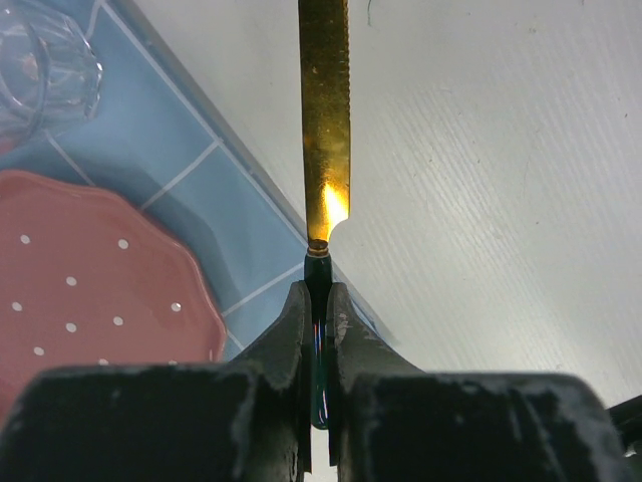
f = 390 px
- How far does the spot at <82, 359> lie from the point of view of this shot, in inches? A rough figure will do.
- 10 inches
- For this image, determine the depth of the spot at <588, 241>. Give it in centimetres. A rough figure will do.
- 23 centimetres
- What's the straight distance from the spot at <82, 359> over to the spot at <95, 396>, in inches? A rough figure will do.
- 11 inches
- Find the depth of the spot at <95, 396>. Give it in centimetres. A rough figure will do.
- 3 centimetres
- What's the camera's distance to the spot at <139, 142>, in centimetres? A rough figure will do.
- 22 centimetres
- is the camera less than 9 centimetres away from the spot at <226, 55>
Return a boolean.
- false
